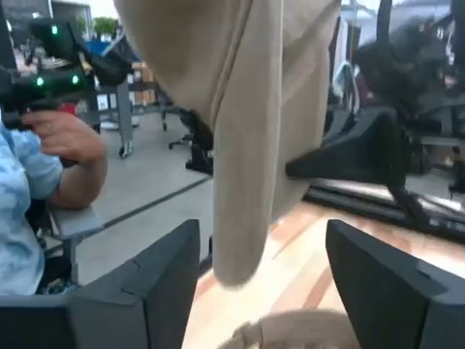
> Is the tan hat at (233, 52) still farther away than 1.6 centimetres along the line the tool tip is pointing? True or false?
true
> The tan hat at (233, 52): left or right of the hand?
left
